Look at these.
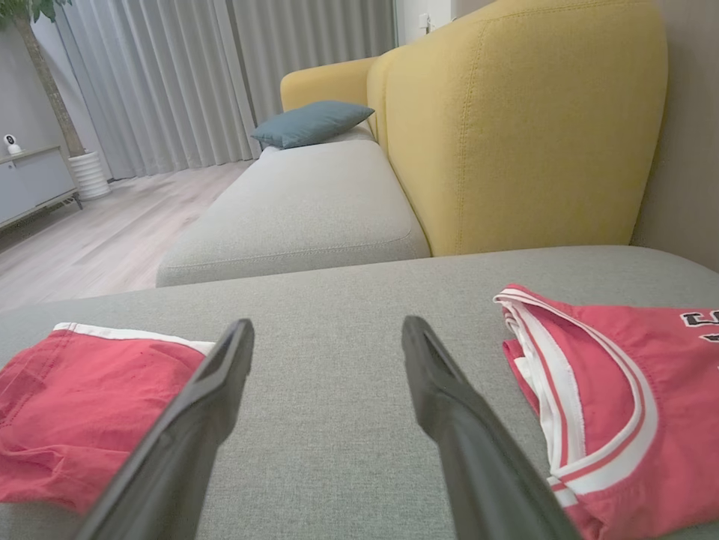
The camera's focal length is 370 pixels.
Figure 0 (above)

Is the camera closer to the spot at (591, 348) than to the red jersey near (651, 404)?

no

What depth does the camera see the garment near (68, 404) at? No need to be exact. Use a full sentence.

As far as I can tell, the garment near (68, 404) is 24cm from the camera.

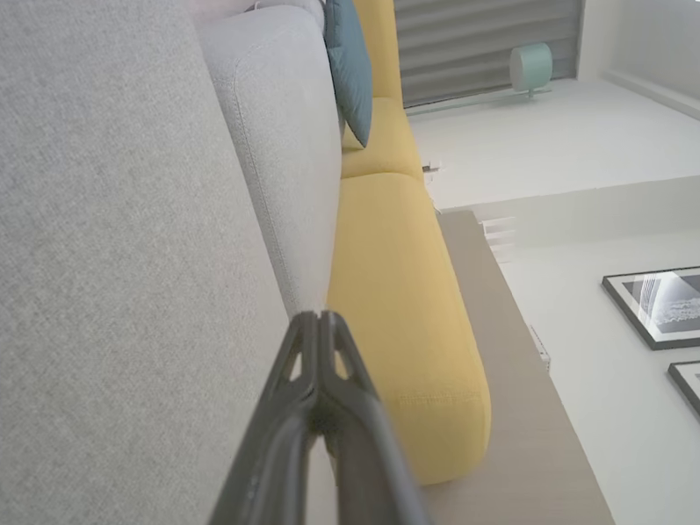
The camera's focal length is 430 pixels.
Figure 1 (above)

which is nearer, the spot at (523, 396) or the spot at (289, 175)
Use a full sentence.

Of the spot at (523, 396) and the spot at (289, 175), nearest the camera position is the spot at (289, 175).

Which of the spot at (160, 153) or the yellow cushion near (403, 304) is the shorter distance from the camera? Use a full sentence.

The nearer to the camera, of the spot at (160, 153) and the yellow cushion near (403, 304), is the spot at (160, 153).

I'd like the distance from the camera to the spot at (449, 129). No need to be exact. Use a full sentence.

The spot at (449, 129) is at a depth of 301cm.

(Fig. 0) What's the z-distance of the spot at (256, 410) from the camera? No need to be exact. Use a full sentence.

The spot at (256, 410) has a depth from the camera of 29cm.

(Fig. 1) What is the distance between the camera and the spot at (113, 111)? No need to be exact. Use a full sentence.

The distance between the lens and the spot at (113, 111) is 21cm.

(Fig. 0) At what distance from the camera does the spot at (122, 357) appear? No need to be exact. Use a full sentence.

The range from the camera to the spot at (122, 357) is 28cm.

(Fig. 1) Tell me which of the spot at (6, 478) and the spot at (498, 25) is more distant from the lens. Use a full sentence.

Measured from the camera, the farther of the spot at (6, 478) and the spot at (498, 25) is the spot at (498, 25).

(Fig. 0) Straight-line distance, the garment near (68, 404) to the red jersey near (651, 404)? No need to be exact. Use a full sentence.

As the crow flies, the garment near (68, 404) to the red jersey near (651, 404) is 39cm.

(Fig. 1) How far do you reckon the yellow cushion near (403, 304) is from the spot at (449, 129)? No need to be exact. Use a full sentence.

The direct distance between the yellow cushion near (403, 304) and the spot at (449, 129) works out to 230cm.

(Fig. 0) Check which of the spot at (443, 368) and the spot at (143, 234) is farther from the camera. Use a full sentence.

Comparing the spot at (143, 234) and the spot at (443, 368), the more distant object is the spot at (143, 234).

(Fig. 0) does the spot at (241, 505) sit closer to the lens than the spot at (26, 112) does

yes

